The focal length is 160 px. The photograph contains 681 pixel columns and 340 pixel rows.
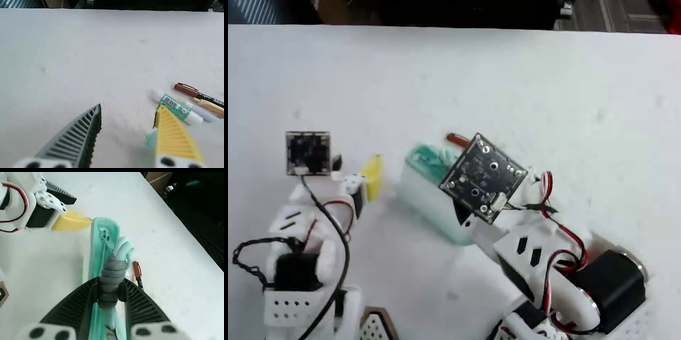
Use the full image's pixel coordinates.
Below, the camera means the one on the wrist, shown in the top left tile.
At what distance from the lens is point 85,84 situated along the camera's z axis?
12.16 inches

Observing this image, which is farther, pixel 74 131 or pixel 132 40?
pixel 132 40

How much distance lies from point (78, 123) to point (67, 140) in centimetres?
1.5

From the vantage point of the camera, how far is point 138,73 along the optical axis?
0.321m

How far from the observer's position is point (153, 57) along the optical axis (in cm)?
34.6

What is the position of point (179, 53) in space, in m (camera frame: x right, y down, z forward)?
(0.148, -0.068, 0.351)

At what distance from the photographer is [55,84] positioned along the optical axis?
309mm

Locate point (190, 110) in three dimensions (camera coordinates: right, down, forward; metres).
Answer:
(0.130, 0.044, 0.264)

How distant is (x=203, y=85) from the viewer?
0.303 meters

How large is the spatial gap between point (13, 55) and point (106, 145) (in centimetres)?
28.9

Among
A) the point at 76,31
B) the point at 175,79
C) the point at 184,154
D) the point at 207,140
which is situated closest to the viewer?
the point at 184,154

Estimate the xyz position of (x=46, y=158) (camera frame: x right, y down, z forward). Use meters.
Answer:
(-0.032, 0.036, 0.077)

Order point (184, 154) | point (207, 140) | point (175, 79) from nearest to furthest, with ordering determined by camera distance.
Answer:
point (184, 154), point (207, 140), point (175, 79)

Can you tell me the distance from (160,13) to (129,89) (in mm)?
262

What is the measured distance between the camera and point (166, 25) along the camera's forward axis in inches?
15.86

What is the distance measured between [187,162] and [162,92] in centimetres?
23.2

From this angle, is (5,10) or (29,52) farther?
(5,10)

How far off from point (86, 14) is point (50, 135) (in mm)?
326

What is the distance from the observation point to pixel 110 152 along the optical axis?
0.238 meters

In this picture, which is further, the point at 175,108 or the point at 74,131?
the point at 175,108

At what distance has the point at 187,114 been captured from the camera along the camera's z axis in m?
0.261

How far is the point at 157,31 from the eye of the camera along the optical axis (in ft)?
1.285

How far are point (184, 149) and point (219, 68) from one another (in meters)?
0.311
